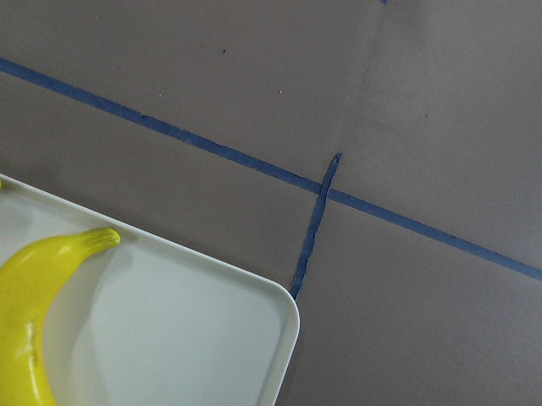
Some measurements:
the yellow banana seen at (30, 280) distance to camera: 260 mm
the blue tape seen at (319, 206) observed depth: 349 mm
